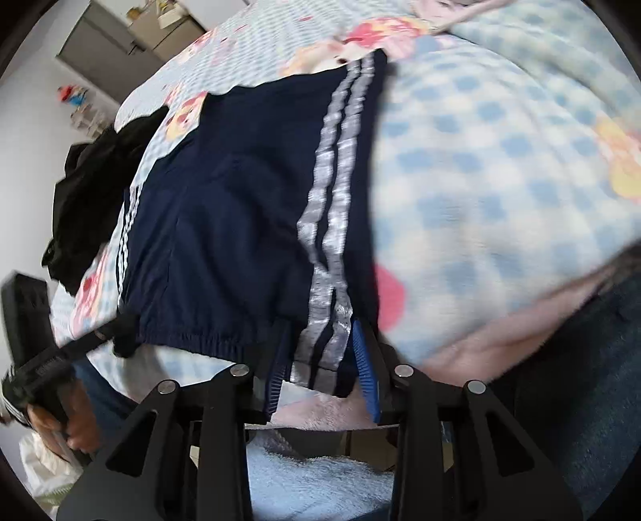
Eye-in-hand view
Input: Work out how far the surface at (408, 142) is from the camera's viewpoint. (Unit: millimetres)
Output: Maybe 118 millimetres.
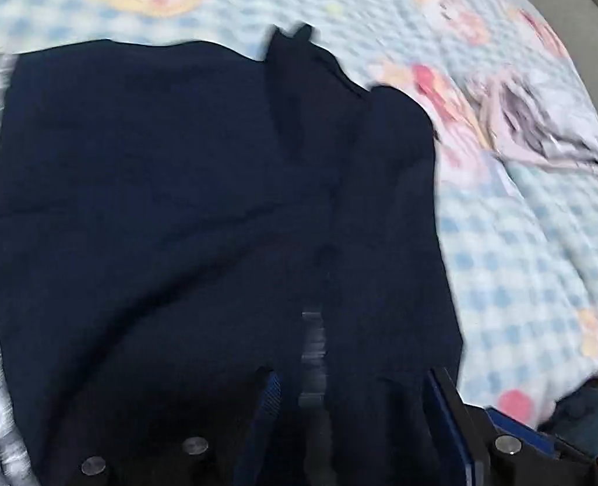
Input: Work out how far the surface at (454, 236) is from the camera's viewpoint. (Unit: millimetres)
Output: Maybe 246 millimetres.
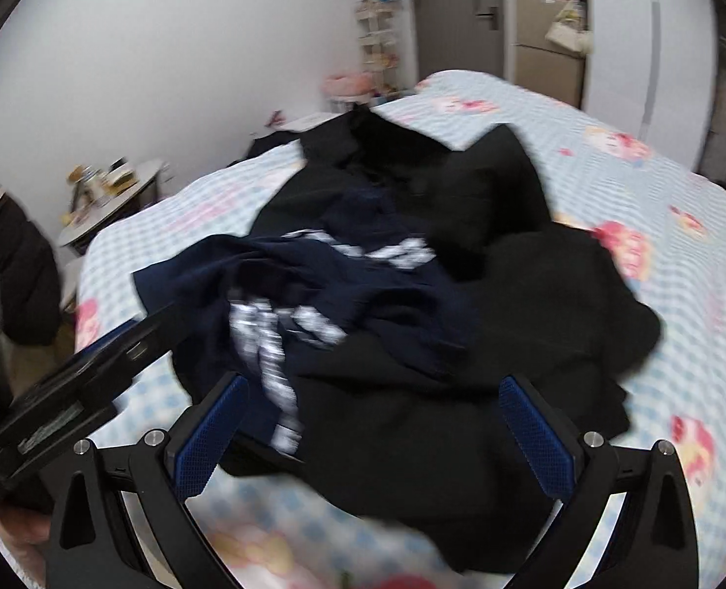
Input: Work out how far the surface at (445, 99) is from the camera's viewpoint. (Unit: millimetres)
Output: Maybe 935 millimetres.
